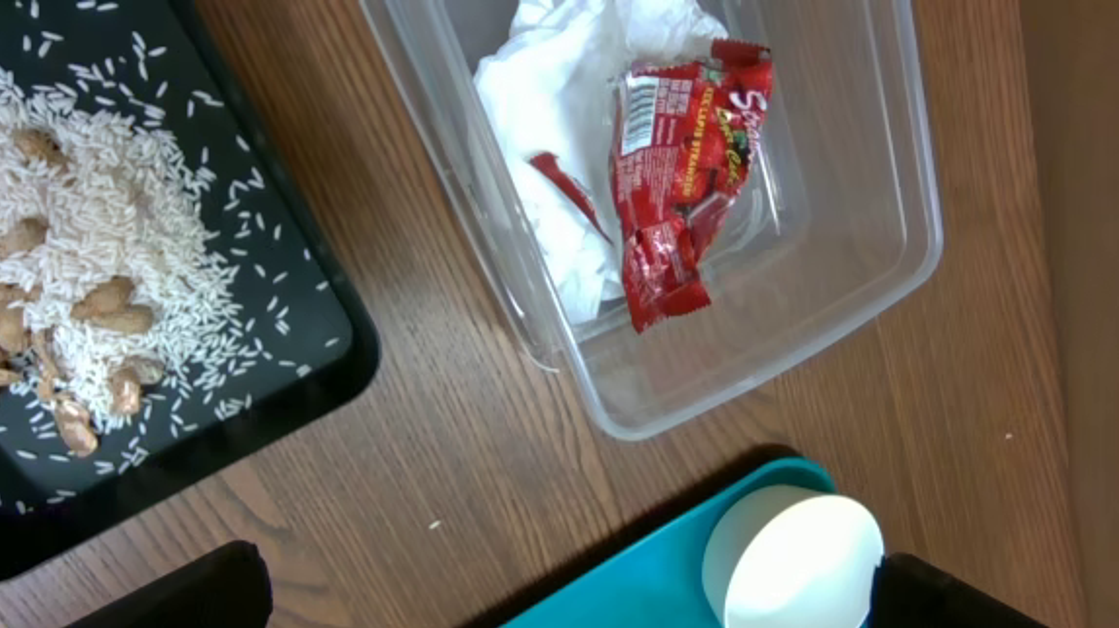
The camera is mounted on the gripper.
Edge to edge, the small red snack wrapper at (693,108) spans 59 millimetres.
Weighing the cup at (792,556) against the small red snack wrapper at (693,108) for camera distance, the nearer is the small red snack wrapper.
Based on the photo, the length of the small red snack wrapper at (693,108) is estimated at 112 millimetres.
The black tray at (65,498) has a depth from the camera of 274 millimetres.
